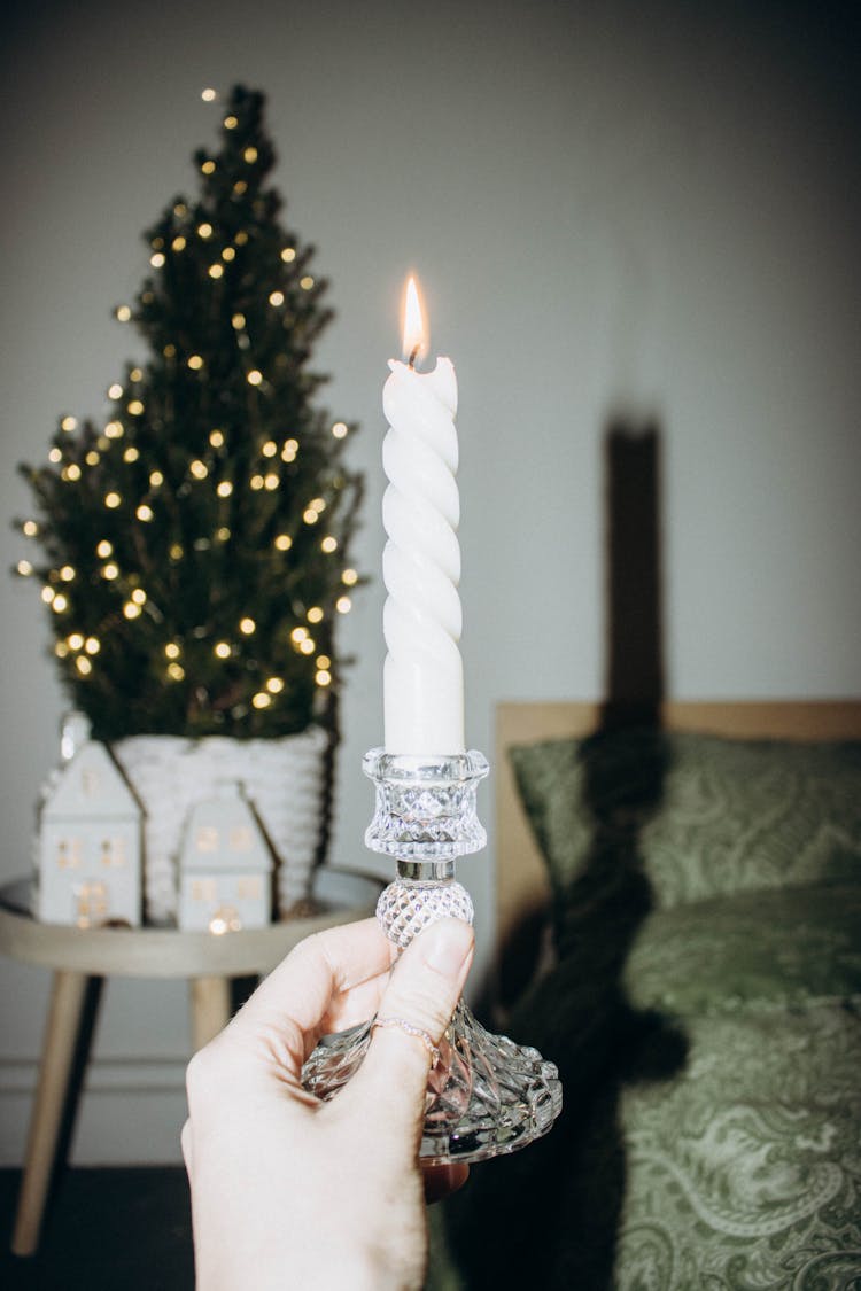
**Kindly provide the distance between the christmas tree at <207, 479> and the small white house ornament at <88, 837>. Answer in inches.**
11.3 inches or so.

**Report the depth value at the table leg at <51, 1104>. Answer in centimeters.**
It's about 92.5 centimeters away.

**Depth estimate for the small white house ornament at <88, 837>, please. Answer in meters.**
Close to 0.881 meters.

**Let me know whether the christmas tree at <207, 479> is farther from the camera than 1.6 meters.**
no

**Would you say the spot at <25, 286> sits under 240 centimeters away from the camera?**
yes

